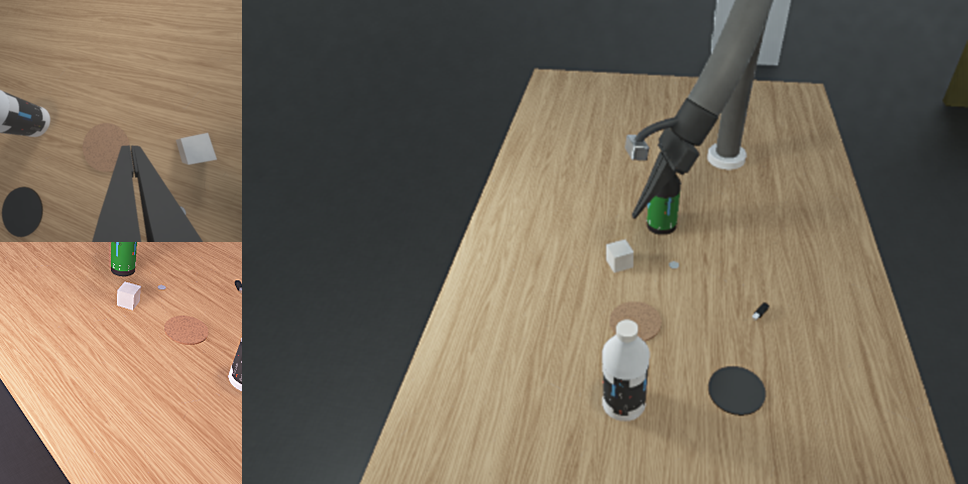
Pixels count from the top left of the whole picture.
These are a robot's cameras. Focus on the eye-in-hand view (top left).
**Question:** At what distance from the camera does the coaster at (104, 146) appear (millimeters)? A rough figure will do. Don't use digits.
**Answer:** Three hundred five millimetres.

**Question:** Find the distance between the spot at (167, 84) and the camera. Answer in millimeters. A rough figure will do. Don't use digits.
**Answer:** Three hundred thirteen millimetres.

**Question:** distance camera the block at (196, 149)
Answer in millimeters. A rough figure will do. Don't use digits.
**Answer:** Two hundred forty-eight millimetres.

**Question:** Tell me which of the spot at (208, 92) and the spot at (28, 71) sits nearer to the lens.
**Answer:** The spot at (208, 92).

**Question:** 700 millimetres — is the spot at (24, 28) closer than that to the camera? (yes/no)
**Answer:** Yes.

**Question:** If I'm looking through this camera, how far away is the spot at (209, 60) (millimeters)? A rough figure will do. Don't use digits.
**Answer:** Three hundred ten millimetres.

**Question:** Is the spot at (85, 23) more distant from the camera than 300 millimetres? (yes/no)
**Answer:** Yes.

